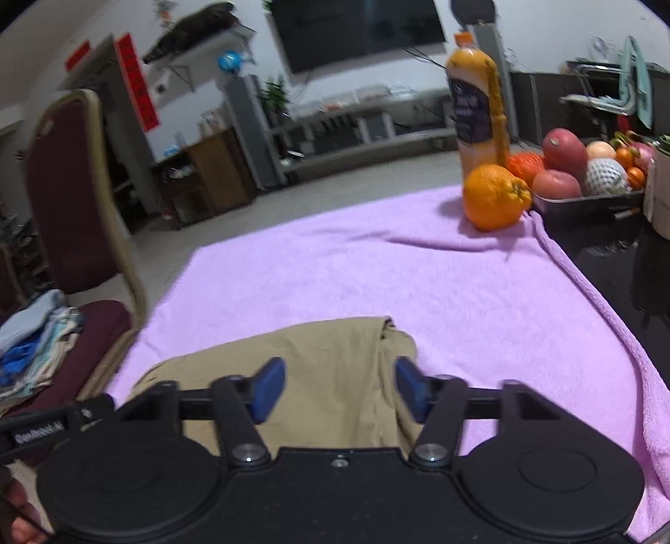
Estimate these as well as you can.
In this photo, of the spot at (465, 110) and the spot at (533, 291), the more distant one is the spot at (465, 110).
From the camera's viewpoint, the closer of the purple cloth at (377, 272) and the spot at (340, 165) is the purple cloth at (377, 272).
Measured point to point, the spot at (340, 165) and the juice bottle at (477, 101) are 202.6 centimetres apart.
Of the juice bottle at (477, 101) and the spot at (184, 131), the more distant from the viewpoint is the spot at (184, 131).
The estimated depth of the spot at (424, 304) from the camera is 32.7 centimetres.
